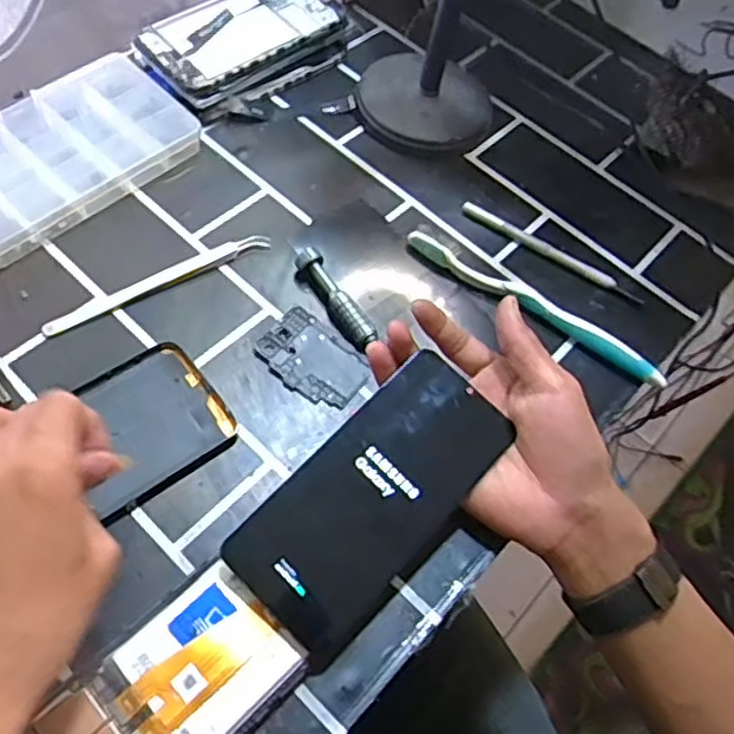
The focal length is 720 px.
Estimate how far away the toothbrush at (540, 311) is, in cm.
47.5
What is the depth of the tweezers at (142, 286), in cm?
45.9
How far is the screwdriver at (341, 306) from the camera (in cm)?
45.7
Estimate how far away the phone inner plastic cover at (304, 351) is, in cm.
44.0
